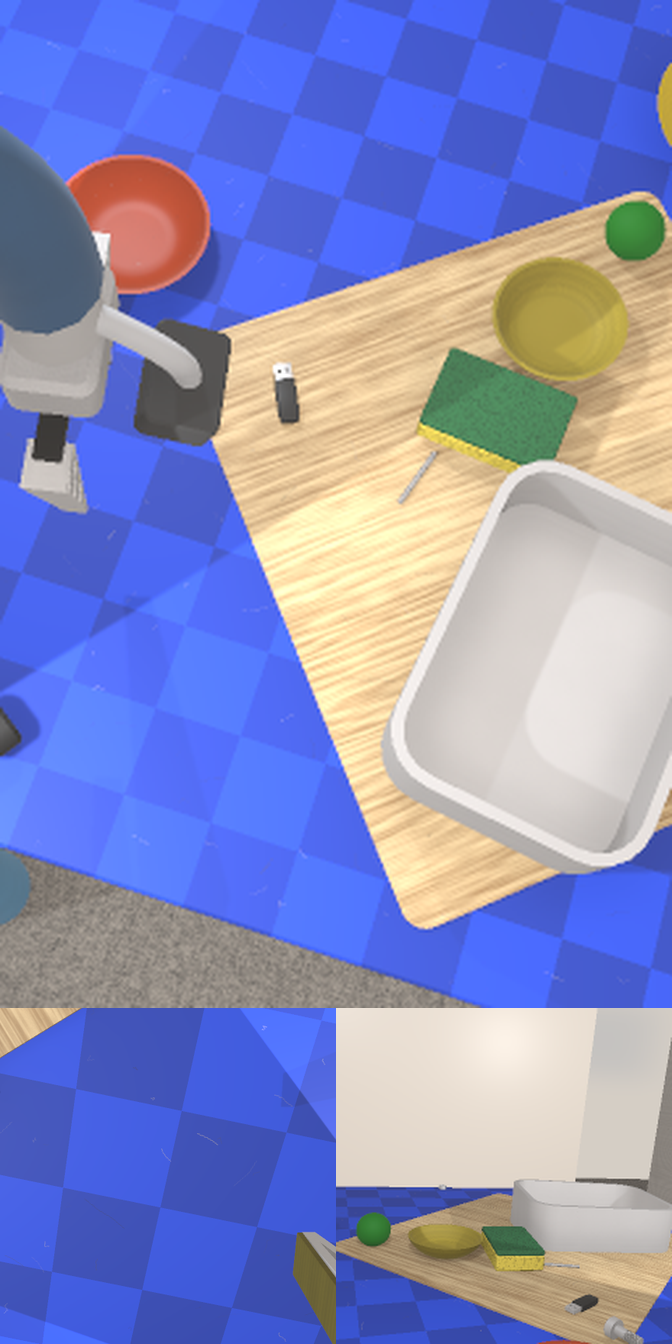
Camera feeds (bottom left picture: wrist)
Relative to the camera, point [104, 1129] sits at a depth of 21.9 cm.
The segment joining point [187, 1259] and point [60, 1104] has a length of 11.5 cm.
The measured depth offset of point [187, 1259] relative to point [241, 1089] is 3.3 cm.
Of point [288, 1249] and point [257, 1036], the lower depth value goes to point [257, 1036].
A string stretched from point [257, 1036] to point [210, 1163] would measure 6.9 cm.
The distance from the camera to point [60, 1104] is 21.5 cm.
